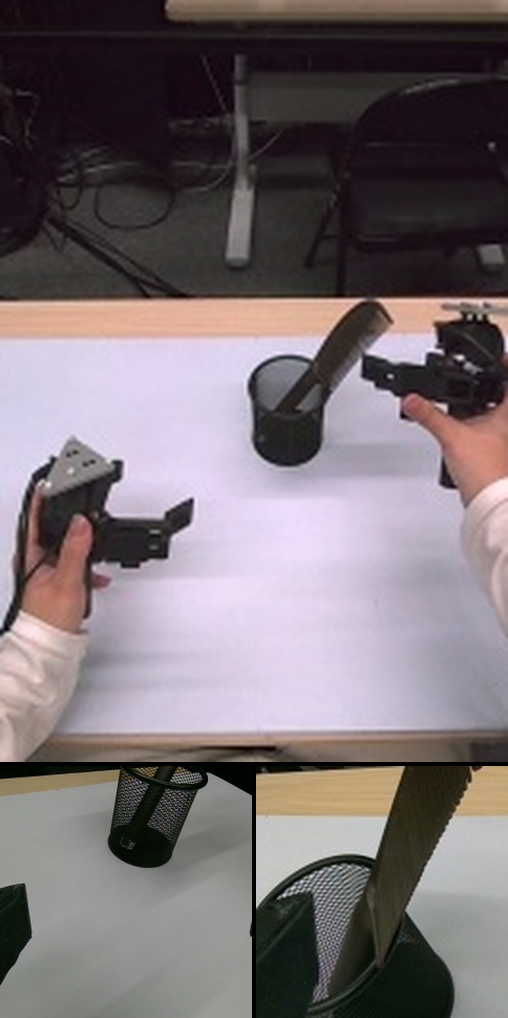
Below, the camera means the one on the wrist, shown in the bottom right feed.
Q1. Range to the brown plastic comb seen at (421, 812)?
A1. roughly 13.1 cm

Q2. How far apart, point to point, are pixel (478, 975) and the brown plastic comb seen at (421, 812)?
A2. roughly 16.0 cm

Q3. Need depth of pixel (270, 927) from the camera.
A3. roughly 8.2 cm

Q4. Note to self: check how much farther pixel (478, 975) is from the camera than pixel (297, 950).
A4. roughly 17.5 cm

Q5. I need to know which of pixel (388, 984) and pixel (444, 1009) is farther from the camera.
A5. pixel (444, 1009)

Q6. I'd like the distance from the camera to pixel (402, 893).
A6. roughly 14.4 cm

